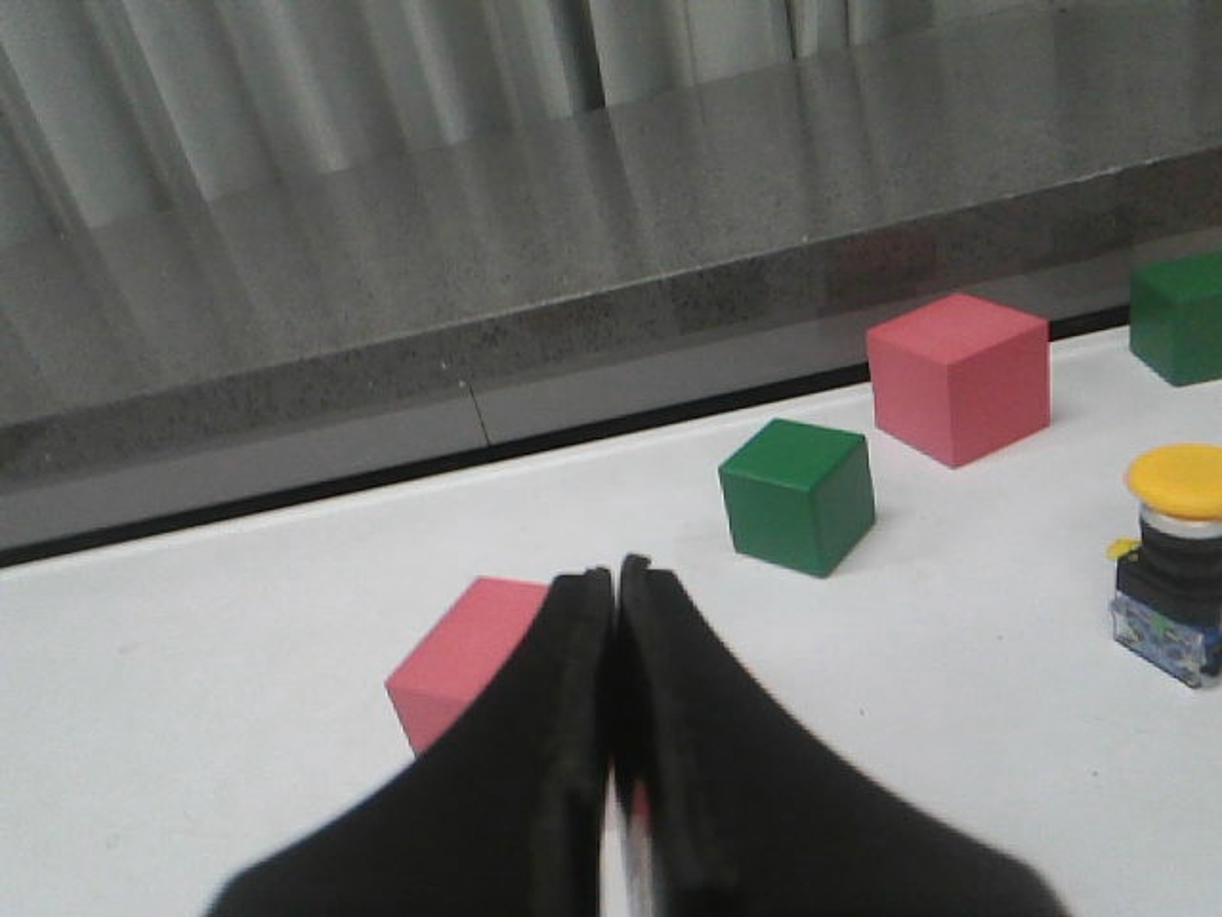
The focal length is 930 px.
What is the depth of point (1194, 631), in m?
0.313
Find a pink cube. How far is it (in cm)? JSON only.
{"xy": [957, 363], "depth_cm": 44.1}
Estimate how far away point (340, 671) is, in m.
0.438
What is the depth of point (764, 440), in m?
0.435
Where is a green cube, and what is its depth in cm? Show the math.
Position in the image: (795, 486)
Edge pixels: (722, 484), (872, 510)
Size in the image = sqrt((872 - 722)^2 + (510 - 484)^2) = 152 px
Actual size ≈ 7.1 cm
Depth = focal length * actual size / size in the image = 930 * 7.1 / 152 = 43.4 cm
